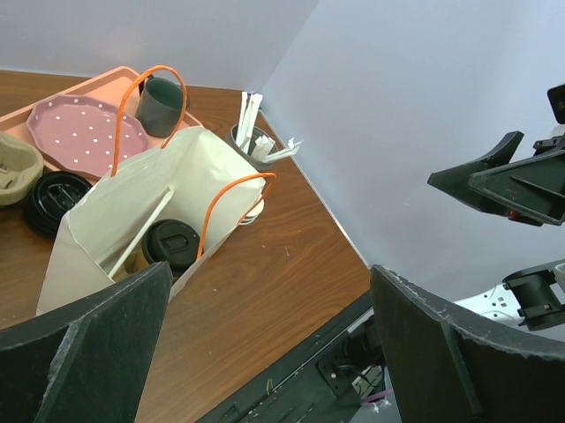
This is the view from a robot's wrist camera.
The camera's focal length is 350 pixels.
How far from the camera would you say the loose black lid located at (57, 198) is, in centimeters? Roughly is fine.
about 50 cm

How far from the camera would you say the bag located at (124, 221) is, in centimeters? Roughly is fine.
about 45 cm

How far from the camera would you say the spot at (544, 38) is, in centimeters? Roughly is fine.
about 65 cm

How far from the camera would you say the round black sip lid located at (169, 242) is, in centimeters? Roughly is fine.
about 48 cm

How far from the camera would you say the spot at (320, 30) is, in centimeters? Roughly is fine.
about 95 cm

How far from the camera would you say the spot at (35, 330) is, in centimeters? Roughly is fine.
about 8 cm

